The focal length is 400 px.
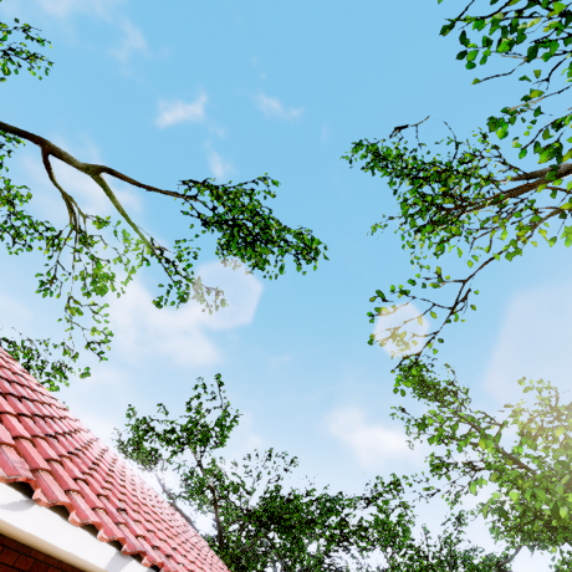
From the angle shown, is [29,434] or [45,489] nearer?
[45,489]

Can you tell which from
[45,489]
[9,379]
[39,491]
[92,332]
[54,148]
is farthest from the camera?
[92,332]

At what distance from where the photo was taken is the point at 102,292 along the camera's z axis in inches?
476

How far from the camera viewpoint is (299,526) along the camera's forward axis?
61.6 feet

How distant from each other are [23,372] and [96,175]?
17.3ft

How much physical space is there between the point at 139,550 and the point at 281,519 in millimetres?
16545

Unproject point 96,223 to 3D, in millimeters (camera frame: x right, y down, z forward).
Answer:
(-5439, -1761, 12501)

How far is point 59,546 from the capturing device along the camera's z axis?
390 cm

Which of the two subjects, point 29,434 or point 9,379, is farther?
point 9,379

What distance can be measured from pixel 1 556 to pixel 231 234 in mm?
9854

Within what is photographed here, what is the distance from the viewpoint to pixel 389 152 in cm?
911

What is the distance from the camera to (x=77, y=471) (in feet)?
17.5

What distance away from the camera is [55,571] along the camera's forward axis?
462 centimetres

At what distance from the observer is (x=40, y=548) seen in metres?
4.28

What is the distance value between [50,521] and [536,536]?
50.0 feet

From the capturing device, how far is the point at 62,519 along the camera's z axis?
3.95 meters

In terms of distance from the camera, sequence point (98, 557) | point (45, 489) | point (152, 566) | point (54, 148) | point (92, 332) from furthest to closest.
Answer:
point (92, 332) > point (54, 148) > point (152, 566) > point (98, 557) > point (45, 489)

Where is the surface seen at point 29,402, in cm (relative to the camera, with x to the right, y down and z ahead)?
(-387, 182, 642)

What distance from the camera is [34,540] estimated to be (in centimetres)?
390

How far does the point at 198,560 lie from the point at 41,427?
5.68 metres

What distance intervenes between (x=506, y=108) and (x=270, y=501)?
68.4 ft

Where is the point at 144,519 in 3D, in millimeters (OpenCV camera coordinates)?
(-2489, 4229, 7171)

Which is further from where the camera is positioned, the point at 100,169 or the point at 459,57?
the point at 100,169
